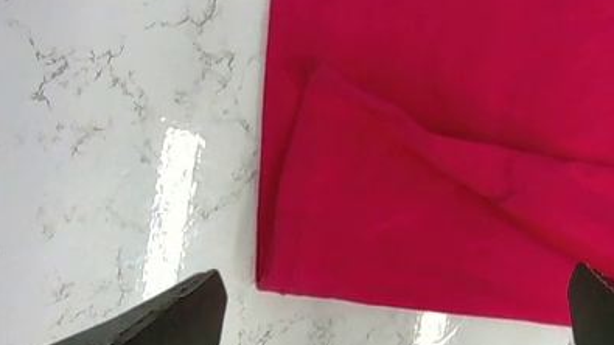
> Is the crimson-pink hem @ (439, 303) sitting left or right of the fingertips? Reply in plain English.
I'd say right.
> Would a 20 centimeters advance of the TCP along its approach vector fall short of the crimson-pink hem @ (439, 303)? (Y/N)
N.
